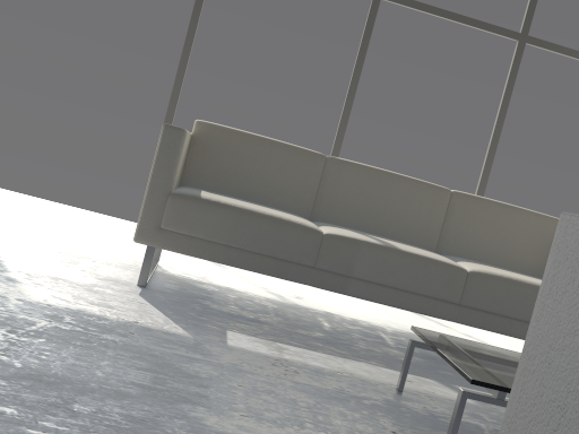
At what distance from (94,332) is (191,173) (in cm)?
165

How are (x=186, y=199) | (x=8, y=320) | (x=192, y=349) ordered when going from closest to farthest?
1. (x=8, y=320)
2. (x=192, y=349)
3. (x=186, y=199)

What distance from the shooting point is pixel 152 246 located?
367cm

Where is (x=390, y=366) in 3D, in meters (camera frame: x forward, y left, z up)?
(3.31, -0.34, -0.50)

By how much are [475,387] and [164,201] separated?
128 cm

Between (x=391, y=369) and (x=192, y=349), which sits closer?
(x=192, y=349)

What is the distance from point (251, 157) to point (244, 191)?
0.48ft

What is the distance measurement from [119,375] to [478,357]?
0.96 m

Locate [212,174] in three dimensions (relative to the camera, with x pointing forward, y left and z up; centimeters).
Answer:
(424, 32, 18)

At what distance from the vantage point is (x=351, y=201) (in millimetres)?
4288

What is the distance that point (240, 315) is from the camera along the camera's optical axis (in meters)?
3.58

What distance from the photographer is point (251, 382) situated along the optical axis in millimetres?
2534

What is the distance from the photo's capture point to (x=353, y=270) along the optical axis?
12.1 feet

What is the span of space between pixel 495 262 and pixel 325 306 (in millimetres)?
784

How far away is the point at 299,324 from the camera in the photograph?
3728mm

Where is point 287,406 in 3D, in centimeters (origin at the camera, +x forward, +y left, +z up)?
(237, 0, -45)

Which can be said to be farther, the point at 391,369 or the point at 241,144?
the point at 241,144

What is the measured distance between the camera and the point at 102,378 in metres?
2.21

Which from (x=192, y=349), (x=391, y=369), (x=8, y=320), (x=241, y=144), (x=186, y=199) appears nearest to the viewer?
(x=8, y=320)

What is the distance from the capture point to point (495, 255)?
171 inches

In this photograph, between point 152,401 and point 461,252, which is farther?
point 461,252

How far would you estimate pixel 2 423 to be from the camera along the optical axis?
173 cm

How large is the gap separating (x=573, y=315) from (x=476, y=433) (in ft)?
3.83
